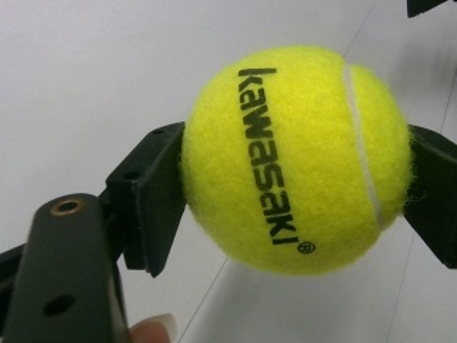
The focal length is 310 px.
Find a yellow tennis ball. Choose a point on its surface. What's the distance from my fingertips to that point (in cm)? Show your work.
Where the fingertips would meet: pixel (283, 158), depth ≈ 10.8 cm
Yellow tennis ball: pixel (296, 149), depth ≈ 7.5 cm
Forward = object depth - fingertip depth = 7.5 - 10.8 = -3.3 cm
Right of the fingertips ≈ 0.2 cm
Down from the fingertips ≈ -0.1 cm
Straight-line distance = sqrt(forward^2 + right^2 + down^2) = sqrt((-3.3)^2 + 0.2^2 + (-0.1)^2) = 3.3 cm
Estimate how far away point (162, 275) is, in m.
0.16
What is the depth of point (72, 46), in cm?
23.0
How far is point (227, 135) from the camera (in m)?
0.08
